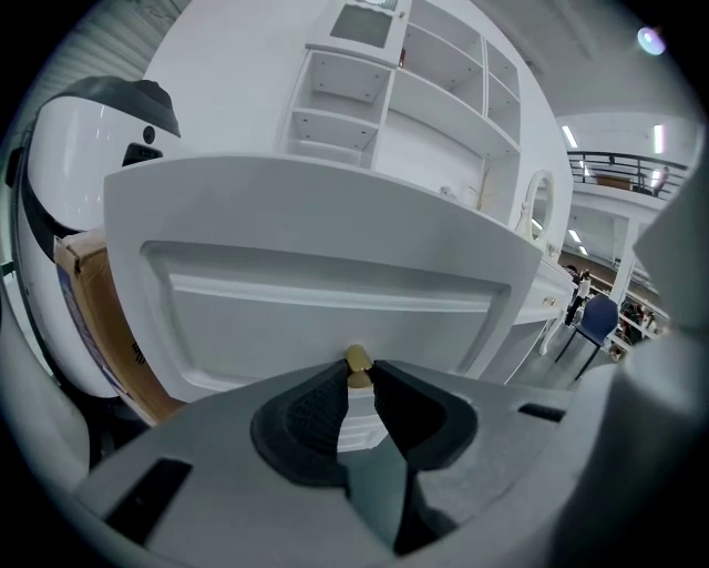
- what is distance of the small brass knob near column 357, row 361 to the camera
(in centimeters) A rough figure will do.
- The depth of the small brass knob near column 357, row 361 is 10 cm.
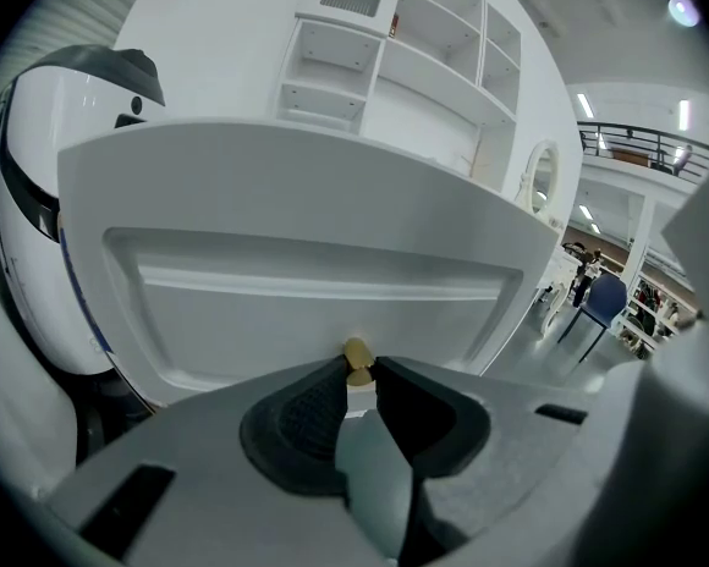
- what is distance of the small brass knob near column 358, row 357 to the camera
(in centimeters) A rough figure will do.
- The depth of the small brass knob near column 358, row 357 is 11 cm.
